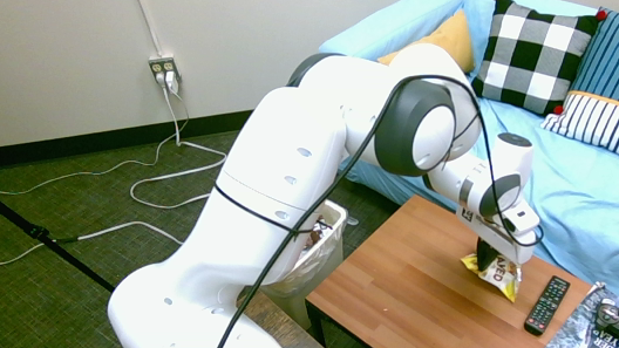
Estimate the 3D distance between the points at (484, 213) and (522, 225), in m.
0.11
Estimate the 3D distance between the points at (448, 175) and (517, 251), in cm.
22.5
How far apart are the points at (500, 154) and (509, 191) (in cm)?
7.2
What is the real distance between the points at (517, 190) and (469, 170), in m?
0.10
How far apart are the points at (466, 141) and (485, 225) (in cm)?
40.3
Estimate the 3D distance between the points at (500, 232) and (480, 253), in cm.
10.4
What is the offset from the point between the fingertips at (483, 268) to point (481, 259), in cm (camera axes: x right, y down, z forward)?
-1.0, -2.4, -2.0
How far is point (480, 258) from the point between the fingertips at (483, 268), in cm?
3.4
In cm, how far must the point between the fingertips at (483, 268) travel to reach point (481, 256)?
4.1
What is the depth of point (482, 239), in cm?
103.0
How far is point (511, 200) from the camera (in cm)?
85.0
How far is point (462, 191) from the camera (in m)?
0.84
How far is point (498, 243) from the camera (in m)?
0.98
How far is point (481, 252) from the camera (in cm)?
104.9
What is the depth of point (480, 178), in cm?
81.8
